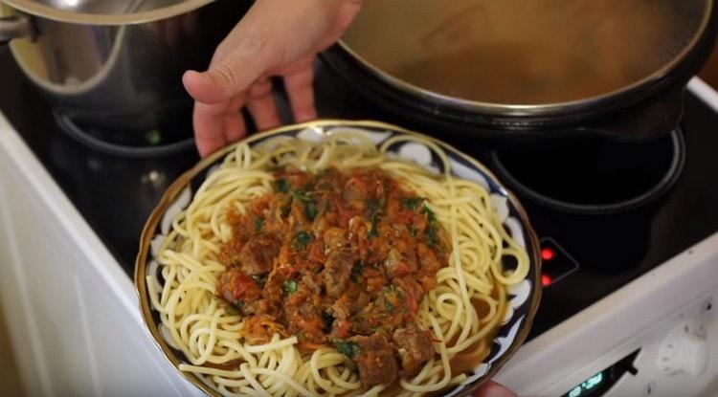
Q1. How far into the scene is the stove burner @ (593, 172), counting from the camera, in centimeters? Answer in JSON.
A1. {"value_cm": 122.1}

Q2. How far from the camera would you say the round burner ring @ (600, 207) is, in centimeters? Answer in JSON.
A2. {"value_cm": 119.3}

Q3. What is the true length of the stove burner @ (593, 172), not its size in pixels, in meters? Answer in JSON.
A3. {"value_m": 0.172}

